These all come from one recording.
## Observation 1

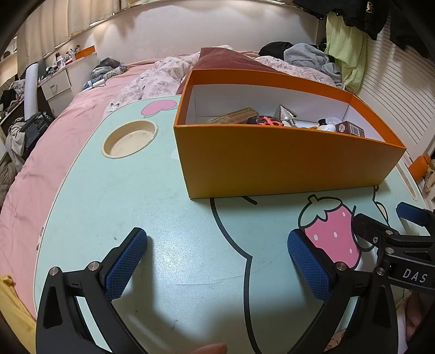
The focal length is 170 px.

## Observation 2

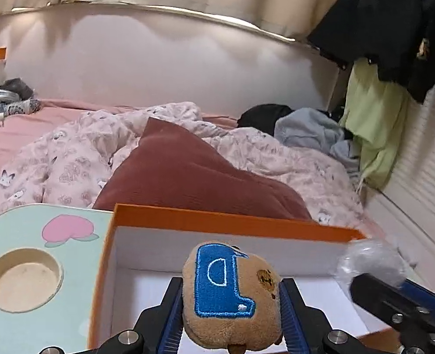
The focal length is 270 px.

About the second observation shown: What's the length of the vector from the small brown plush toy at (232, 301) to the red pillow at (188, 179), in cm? 26.4
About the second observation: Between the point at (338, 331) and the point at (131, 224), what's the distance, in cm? 17.3
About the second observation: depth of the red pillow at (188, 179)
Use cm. 34.9
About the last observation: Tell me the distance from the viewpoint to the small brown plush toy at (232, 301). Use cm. 9.3
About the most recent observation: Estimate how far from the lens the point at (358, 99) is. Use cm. 98.3
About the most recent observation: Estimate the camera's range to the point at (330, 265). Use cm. 26.5
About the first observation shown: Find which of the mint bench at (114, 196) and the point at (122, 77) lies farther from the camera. point at (122, 77)
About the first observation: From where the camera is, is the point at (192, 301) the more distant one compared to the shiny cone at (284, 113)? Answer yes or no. No.
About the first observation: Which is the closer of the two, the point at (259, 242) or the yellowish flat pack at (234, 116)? point at (259, 242)
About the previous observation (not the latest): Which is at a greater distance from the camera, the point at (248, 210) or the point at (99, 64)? point at (99, 64)
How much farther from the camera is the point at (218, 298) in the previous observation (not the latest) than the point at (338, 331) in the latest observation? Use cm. 2.1
